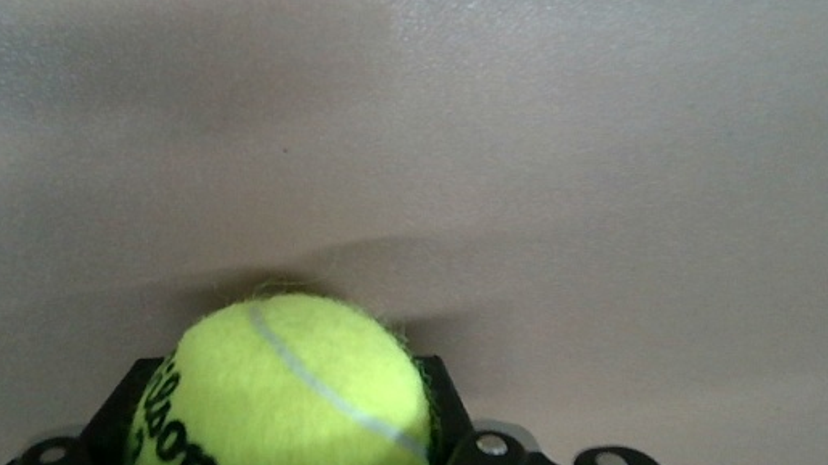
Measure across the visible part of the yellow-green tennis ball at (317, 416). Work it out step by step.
True size ≈ 6.0 cm
Endpoints: (135, 416), (430, 416)
Size in the image = 430 - 135 = 295 px
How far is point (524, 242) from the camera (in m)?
0.159
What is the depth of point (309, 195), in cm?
15.2
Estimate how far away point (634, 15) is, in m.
0.147
